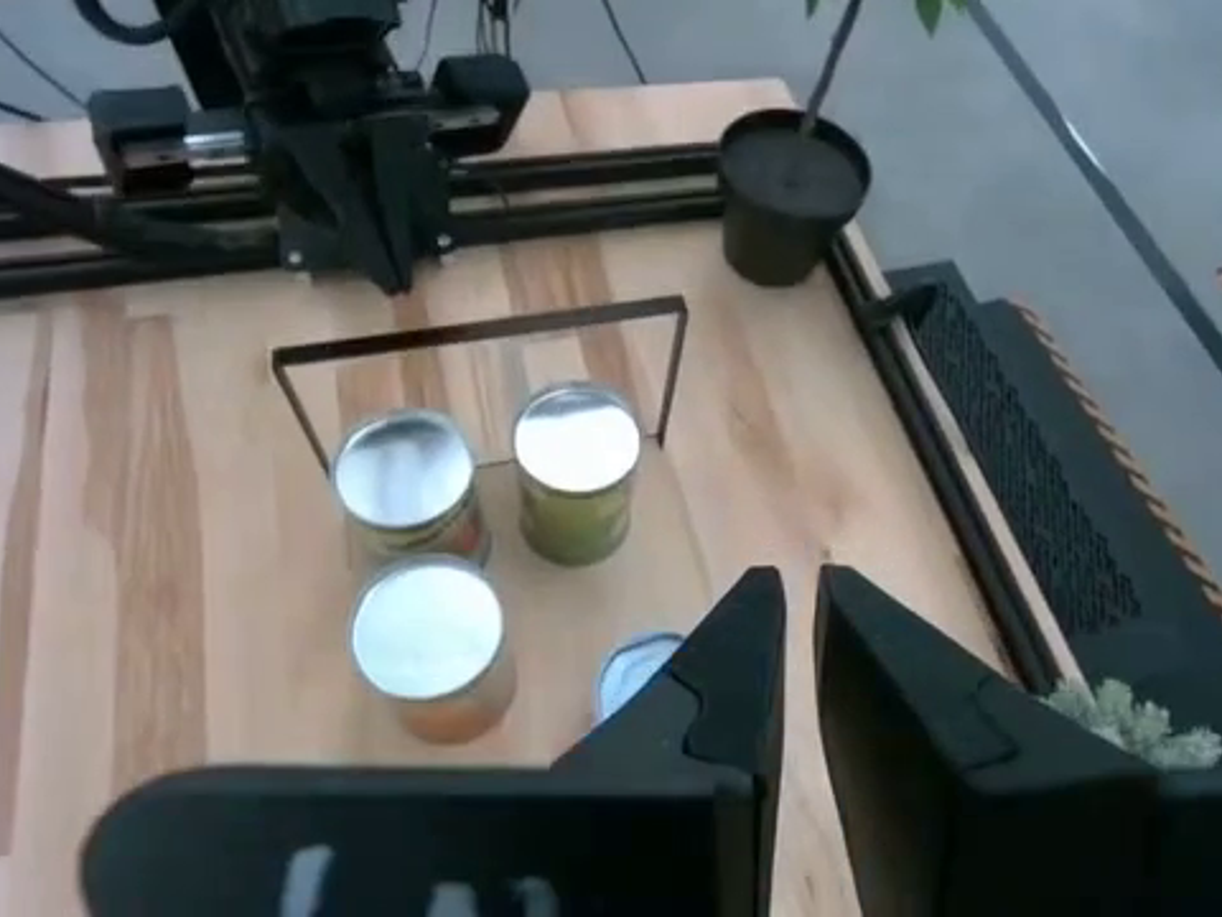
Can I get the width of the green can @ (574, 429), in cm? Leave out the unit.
6
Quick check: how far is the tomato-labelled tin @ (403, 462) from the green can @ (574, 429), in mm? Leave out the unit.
87
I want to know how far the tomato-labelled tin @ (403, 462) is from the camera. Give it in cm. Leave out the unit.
41
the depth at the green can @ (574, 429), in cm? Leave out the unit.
43
